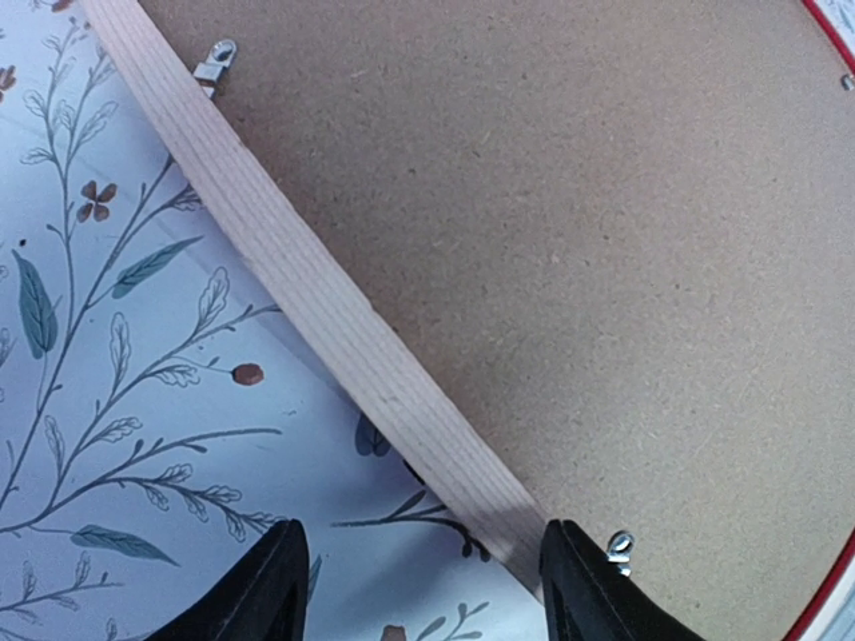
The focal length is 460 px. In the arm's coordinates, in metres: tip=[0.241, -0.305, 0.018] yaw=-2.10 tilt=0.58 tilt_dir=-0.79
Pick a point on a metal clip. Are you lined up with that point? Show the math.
Metal clip: at (209, 72)
Spot straight below the gripper: (414, 520)
Error right in the image ≈ -0.059 m
Error up in the image ≈ 0.118 m
Image right, in the arm's axes = (cos(yaw), sin(yaw)) = (cos(-2.10), sin(-2.10)) = (-0.505, -0.863)
Image up, in the arm's axes = (-sin(yaw), cos(yaw)) = (0.863, -0.505)
Move = error right × image right + error up × image up = -0.059 × (-0.505, -0.863) + 0.118 × (0.863, -0.505) = (0.132, -0.009) m
Target = tip + move = (0.241, -0.305) + (0.132, -0.009) = (0.373, -0.314) m
Length of the move = √(0.132² + (-0.009)²) = 0.132 m
Lined up (within 0.02 m)? 0.132 ≥ 0.02, so no
